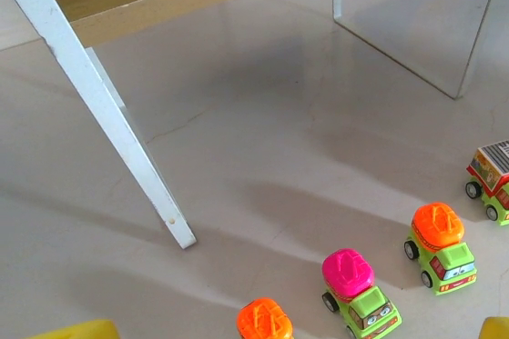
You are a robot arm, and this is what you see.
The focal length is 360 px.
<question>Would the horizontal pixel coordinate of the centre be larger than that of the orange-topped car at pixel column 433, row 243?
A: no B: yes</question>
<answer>A</answer>
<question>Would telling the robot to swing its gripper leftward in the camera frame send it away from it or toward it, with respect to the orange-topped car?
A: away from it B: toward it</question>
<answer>A</answer>
